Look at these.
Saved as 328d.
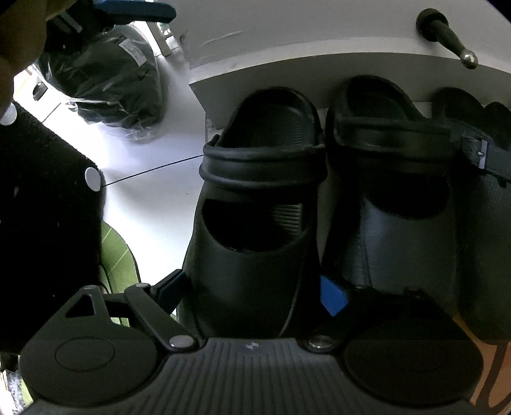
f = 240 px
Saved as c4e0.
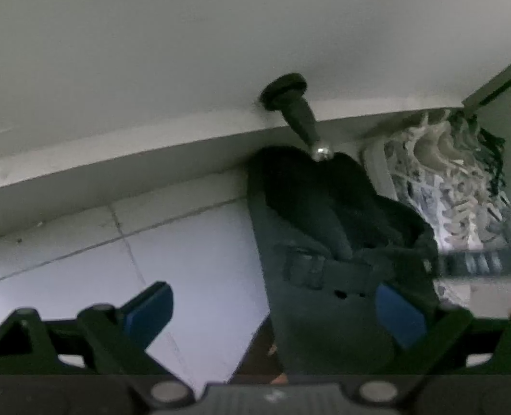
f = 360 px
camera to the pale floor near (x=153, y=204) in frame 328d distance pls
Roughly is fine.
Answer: 25 cm
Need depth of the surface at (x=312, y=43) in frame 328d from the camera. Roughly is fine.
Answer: 17 cm
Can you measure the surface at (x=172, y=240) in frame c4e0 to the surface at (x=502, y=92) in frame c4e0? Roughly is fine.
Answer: 77 cm
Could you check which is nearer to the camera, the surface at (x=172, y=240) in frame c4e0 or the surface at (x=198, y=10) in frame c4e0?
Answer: the surface at (x=198, y=10) in frame c4e0
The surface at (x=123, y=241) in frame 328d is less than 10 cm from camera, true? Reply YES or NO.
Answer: NO
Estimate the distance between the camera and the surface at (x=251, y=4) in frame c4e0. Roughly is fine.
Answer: 17 cm
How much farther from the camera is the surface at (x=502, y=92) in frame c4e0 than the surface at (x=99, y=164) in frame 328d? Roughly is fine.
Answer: 34 cm
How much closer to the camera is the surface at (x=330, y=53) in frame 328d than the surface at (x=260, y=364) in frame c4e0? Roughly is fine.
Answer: 13 cm
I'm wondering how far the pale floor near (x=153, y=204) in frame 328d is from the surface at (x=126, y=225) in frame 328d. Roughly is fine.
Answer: 5 cm
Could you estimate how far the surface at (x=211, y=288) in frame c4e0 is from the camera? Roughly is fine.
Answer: 30 cm
